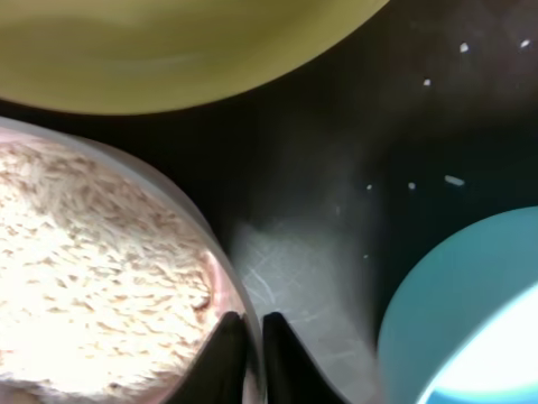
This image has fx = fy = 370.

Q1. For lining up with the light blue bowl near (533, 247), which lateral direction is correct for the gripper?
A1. right

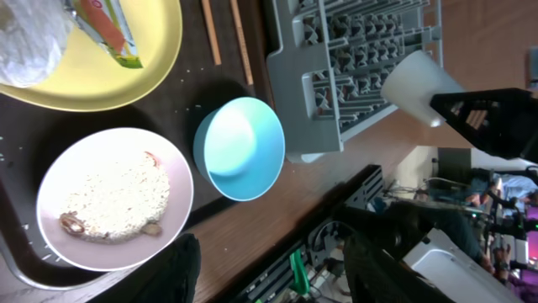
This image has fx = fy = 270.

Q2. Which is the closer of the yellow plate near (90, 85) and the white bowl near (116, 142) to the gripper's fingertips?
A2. white bowl

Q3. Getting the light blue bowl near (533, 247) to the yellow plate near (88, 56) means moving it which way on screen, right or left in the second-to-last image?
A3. left

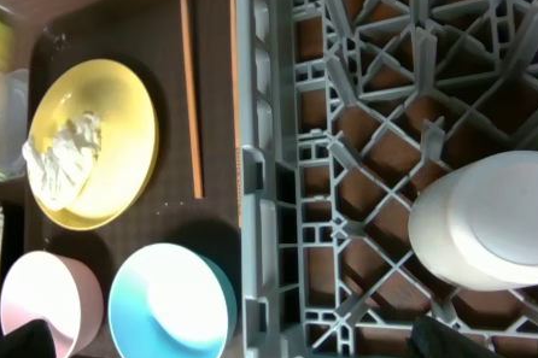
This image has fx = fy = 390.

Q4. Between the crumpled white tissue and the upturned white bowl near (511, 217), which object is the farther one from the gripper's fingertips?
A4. crumpled white tissue

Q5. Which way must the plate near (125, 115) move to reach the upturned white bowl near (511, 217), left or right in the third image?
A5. right

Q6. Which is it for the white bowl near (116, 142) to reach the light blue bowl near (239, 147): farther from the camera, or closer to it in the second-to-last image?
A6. farther

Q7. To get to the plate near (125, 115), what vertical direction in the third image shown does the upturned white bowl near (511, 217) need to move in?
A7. up

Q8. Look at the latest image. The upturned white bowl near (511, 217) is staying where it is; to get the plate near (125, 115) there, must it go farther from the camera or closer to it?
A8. closer

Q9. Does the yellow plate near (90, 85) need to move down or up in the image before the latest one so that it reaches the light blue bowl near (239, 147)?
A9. down

